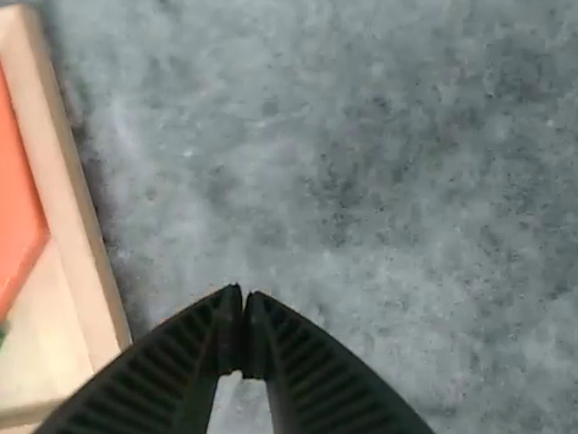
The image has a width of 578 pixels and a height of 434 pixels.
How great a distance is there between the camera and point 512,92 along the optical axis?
149mm

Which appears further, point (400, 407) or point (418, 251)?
point (418, 251)

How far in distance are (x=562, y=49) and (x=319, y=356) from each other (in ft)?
0.340

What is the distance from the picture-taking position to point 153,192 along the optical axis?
6.26 inches

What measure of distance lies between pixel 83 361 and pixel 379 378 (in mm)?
104

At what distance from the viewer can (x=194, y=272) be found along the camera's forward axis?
0.533 feet

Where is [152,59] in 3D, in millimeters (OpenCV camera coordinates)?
(-38, -44, 153)

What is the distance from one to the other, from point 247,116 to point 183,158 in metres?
0.022

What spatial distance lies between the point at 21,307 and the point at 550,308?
152mm

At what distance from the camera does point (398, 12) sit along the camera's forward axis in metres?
0.147

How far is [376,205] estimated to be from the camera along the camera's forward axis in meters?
0.156

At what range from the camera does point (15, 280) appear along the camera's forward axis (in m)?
0.156

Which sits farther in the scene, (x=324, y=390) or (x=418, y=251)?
(x=418, y=251)

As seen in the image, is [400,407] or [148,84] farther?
[148,84]

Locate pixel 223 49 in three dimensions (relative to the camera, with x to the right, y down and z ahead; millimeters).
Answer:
(-18, -46, 151)

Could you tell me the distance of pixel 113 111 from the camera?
156 mm

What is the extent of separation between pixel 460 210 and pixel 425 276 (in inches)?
0.82

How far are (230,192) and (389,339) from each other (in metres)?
0.062

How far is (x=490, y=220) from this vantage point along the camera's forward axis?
0.156m

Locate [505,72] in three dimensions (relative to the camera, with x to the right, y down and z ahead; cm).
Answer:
(5.7, -3.8, 14.8)

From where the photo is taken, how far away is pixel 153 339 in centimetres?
10.5
